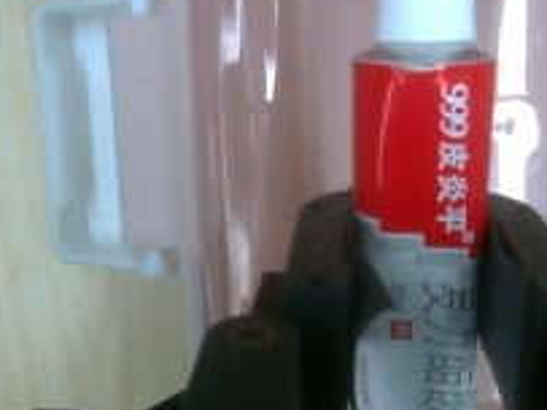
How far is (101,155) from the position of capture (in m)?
0.12

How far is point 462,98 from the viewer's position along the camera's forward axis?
7.1 centimetres

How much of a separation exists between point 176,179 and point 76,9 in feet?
0.14

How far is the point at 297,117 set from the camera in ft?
0.68

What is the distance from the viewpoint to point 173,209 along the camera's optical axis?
0.09m

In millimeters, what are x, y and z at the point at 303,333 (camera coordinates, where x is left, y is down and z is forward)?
(-4, 15, 70)

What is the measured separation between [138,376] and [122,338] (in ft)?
0.05

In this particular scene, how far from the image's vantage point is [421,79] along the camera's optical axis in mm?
71

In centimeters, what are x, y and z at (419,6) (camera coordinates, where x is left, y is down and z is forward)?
(-1.8, -2.5, 7.1)

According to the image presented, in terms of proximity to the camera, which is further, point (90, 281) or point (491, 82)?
point (90, 281)

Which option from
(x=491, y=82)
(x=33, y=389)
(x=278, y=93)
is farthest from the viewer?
(x=33, y=389)

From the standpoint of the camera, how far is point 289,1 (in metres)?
0.20

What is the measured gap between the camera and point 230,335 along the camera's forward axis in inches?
2.65

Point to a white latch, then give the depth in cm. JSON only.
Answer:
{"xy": [98, 130], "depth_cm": 11.5}

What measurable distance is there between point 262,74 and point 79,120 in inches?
3.97

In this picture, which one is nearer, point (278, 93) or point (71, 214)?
point (71, 214)

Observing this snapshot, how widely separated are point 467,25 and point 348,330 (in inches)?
1.66

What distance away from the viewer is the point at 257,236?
0.712 ft
